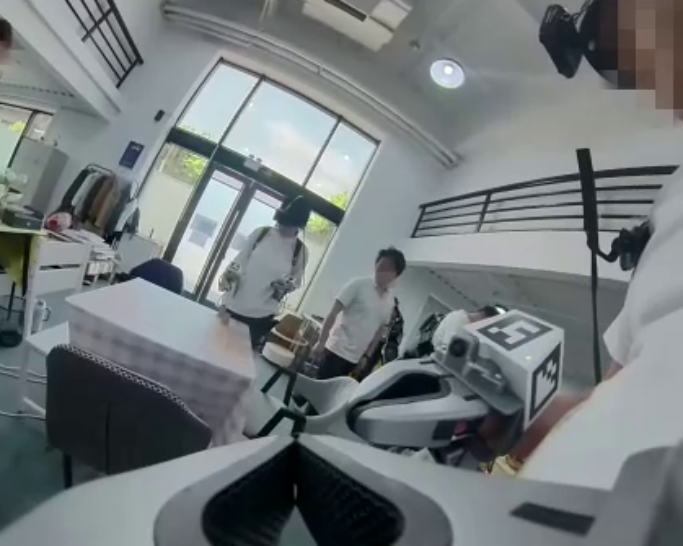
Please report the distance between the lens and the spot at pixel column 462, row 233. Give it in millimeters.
3751mm.
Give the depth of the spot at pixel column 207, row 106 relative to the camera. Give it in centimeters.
365.6cm.
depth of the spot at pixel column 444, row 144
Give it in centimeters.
473.9cm.
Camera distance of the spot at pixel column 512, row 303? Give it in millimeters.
3923mm.
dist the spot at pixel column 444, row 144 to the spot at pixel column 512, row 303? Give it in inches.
127.0in.
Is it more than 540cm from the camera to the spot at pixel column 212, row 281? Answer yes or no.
No.
